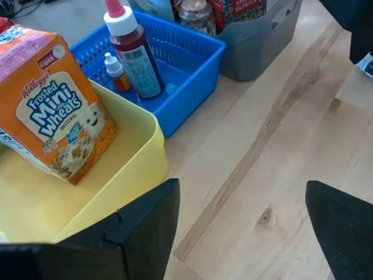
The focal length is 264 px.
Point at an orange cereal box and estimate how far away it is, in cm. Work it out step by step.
Location: (47, 113)
Edges: (7, 144), (69, 49)
Span in pixels = √((69 - 7)² + (144 - 49)²) = 113 px
True span ≈ 8.3 cm
Distance = focal length × true span / span in pixels = 264 × 8.3 / 113 = 19.4 cm
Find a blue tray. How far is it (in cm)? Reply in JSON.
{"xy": [189, 56], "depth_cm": 30.2}
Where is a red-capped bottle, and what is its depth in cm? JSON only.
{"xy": [130, 51], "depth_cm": 25.5}
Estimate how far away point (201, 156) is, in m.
0.26
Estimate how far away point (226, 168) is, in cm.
25.1
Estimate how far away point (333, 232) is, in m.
0.09
